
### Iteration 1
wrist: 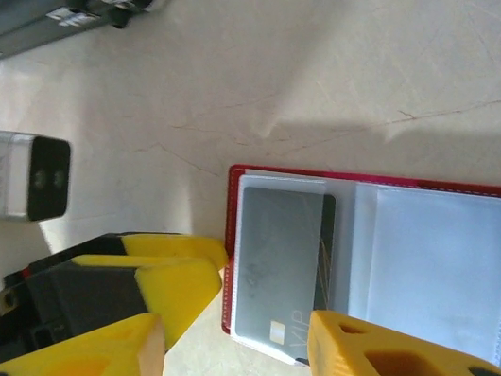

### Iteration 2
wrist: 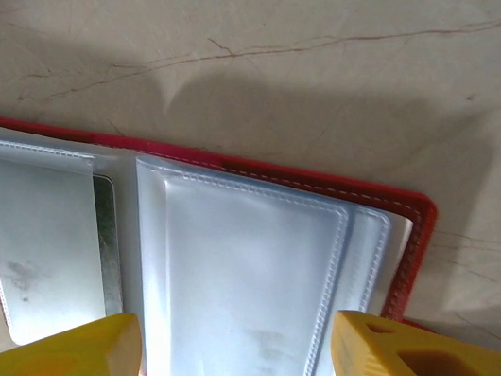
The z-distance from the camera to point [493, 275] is 10.2 centimetres.
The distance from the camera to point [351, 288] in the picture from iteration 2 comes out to 10.3 centimetres.
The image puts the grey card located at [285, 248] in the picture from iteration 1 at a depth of 19.3 centimetres.
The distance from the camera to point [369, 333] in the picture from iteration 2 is 7.7 centimetres.
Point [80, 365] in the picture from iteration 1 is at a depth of 7.0 centimetres.
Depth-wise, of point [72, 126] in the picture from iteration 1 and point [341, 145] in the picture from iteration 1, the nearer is point [341, 145] in the picture from iteration 1.
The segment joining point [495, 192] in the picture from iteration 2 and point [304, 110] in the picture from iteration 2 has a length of 5.1 centimetres.
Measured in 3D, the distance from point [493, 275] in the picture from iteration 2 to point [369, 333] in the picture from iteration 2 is 4.8 centimetres.
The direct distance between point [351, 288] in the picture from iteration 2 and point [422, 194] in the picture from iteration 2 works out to 3.1 centimetres.
